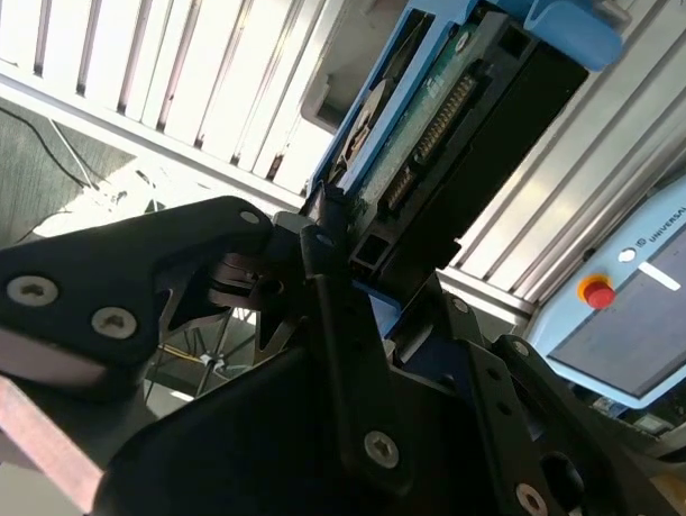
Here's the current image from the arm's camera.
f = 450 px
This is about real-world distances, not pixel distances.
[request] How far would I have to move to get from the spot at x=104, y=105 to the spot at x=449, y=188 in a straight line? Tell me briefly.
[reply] Looks like 0.437 m.
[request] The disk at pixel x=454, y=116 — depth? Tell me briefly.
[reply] The depth is 0.107 m.
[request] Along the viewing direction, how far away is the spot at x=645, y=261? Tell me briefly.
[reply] 0.483 m or so.
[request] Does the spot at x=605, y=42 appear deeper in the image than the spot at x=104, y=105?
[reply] nope
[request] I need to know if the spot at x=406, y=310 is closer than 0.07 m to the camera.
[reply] nope
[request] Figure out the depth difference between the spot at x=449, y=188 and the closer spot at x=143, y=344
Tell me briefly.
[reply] I'd say 0.046 m.
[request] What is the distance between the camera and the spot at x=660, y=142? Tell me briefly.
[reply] I'd estimate 0.449 m.
